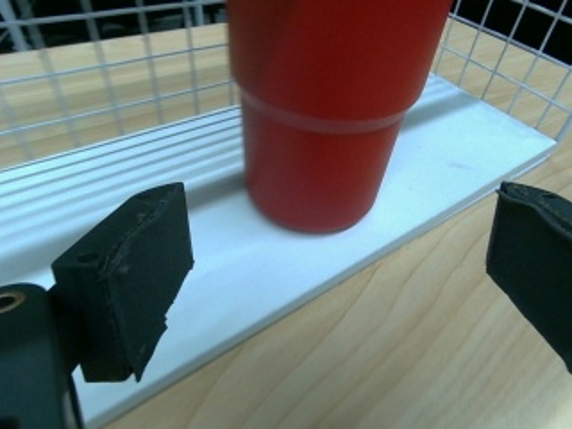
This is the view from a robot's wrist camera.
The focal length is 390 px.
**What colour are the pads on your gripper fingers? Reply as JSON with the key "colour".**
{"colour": "black"}

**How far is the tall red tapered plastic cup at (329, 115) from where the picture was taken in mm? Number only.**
140

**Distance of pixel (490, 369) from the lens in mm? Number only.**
166

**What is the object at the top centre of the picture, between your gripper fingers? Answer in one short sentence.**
It is a tapered cup.

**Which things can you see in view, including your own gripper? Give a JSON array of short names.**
["cup", "white board", "wire grid", "wooden surface", "gripper fingers"]

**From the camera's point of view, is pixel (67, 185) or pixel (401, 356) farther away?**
pixel (67, 185)

